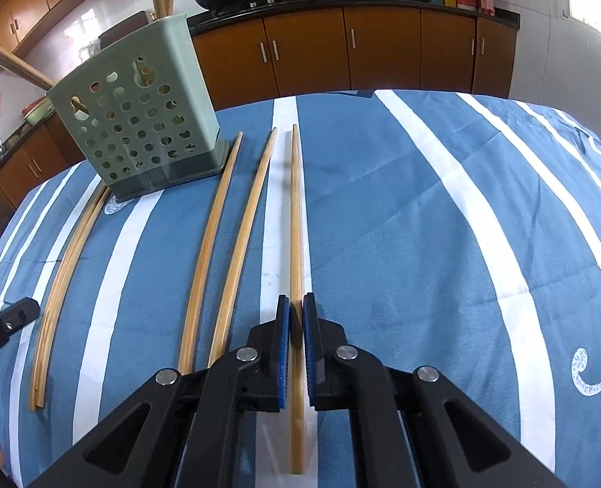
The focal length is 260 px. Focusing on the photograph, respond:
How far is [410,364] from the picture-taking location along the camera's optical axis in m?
0.103

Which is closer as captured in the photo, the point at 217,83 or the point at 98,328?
the point at 98,328

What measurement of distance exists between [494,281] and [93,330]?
0.848ft

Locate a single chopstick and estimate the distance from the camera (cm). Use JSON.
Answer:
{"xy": [296, 225], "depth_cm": 16.3}

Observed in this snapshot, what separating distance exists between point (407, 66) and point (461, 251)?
4.621 feet

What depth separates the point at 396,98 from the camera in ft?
0.894

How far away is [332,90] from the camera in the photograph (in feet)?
3.880

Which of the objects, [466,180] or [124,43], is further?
[466,180]

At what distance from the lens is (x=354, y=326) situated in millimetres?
120

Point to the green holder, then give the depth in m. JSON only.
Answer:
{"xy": [140, 127], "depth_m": 0.166}

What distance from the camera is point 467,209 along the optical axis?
15.2 cm

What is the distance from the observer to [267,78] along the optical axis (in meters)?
1.100

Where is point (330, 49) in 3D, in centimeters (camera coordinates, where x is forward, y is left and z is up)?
(100.0, -15.0, 93.2)

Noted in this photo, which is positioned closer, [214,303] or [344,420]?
[344,420]

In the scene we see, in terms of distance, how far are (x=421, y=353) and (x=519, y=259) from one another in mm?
92

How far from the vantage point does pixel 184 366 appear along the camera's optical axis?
0.113m

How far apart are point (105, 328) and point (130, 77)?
0.177 meters

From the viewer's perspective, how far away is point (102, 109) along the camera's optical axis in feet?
0.465

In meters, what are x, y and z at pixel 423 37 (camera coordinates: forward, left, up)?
(0.921, -0.644, 1.057)
